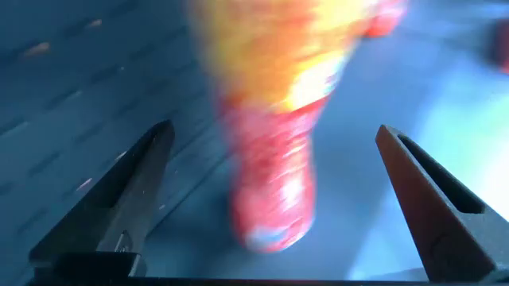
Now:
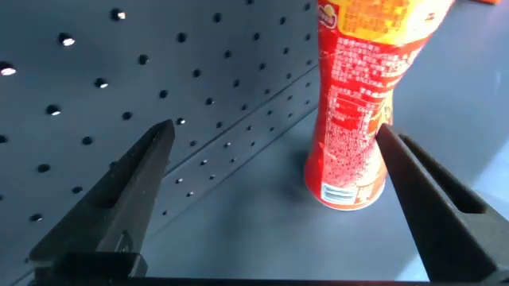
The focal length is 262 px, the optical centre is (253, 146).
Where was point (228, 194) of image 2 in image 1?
[152, 256]
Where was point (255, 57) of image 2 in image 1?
[159, 109]
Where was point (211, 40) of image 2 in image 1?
[101, 100]
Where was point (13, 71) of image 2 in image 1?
out of view
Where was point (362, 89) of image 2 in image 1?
moved
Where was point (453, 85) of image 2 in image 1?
[355, 108]
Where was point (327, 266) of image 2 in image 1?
out of view
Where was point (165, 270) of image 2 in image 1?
out of view
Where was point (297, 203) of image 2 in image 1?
[228, 252]
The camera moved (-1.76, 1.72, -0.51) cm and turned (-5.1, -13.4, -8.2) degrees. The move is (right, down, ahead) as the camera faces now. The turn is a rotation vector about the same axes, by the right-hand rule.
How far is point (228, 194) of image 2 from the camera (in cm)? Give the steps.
In image 1: (152, 256)
Lens distortion: small
Corrected for the turn = (152, 256) rotated by (5.1, 13.4, 8.2) degrees = (208, 214)
Disparity in x = 208 - 228 = -20 px
Pixels from centre = 208 - 253 = -45 px
Depth = (focal length × move right - pixels from centre × move ahead) / disparity = (262 × (-1.76) - (-45) × (-0.51)) / (-20) = (-461.12 - 22.95) / (-20) = -484.07 / (-20) = 24.2 cm
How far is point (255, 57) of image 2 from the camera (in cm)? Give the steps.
In image 1: (159, 109)
Lens distortion: small
Corrected for the turn = (159, 109) rotated by (5.1, 13.4, 8.2) degrees = (230, 79)
Disparity in x = 230 - 255 = -25 px
Pixels from centre = 230 - 253 = -23 px
Depth = (focal length × move right - pixels from centre × move ahead) / disparity = (262 × (-1.76) - (-23) × (-0.51)) / (-25) = (-461.12 - 11.73) / (-25) = -472.85 / (-25) = 18.9 cm
